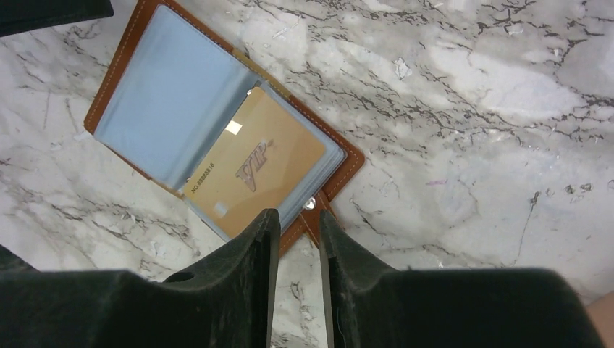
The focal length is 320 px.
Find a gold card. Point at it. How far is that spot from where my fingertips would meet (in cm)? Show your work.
Where the fingertips would meet: at (297, 215), depth ≈ 14.9 cm
Gold card: at (263, 155), depth ≈ 18.3 cm
Forward = object depth - fingertip depth = 18.3 - 14.9 = 3.4 cm
Right of the fingertips ≈ -2.1 cm
Down from the fingertips ≈ -3.1 cm
Total distance = √(forward² + right² + down²) = √(3.4² + (-2.1)² + (-3.1)²) = 5.1 cm
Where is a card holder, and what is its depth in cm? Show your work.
Location: (169, 99)
Opposite edges: (174, 193), (265, 72)
Span in the image = √((265 - 174)² + (193 - 72)²) = 151 px
True span ≈ 10.2 cm
Distance from the camera = focal length × true span / span in the image = 320 × 10.2 / 151 = 21.6 cm
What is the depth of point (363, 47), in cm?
17.2
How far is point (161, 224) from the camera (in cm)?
22.7
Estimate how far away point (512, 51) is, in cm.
15.6
